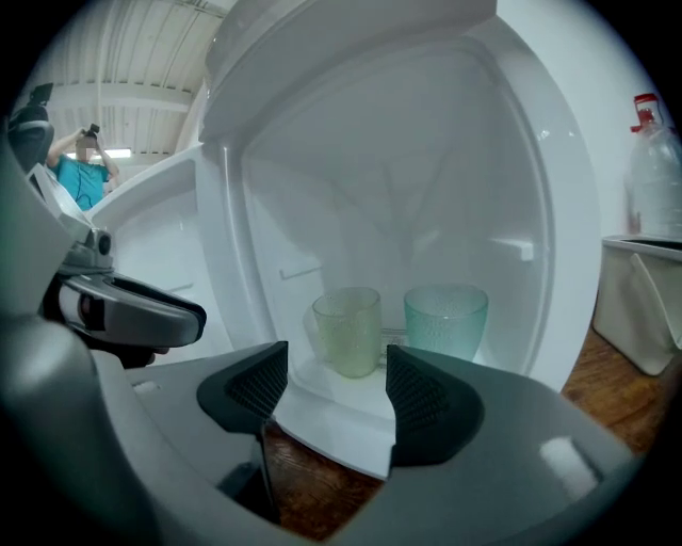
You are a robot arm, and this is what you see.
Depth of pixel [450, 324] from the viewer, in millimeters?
~116 millimeters
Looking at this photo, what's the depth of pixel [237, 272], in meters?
~0.156 meters
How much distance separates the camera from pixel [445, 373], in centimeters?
~5.0 centimeters
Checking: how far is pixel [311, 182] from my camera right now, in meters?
~0.235 meters
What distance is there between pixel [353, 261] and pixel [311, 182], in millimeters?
~147 millimeters
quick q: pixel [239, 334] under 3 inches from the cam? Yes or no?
No
